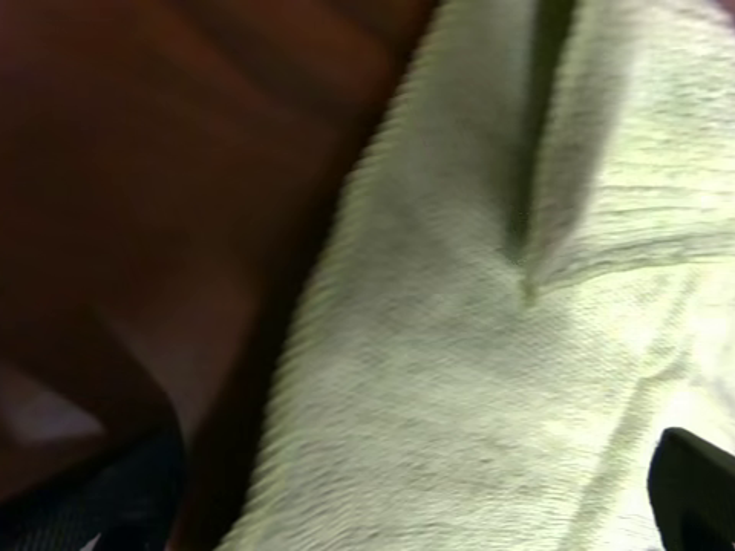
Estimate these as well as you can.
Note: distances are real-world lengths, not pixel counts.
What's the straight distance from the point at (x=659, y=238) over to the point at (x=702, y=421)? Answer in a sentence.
A straight line from the point at (x=659, y=238) to the point at (x=702, y=421) would be 12.8 centimeters long.
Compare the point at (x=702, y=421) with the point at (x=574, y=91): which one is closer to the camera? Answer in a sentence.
Between the point at (x=702, y=421) and the point at (x=574, y=91), the one that comes first in depth is the point at (x=574, y=91).
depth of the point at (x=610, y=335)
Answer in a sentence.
The distance between the lens and the point at (x=610, y=335) is 17.0 centimeters.
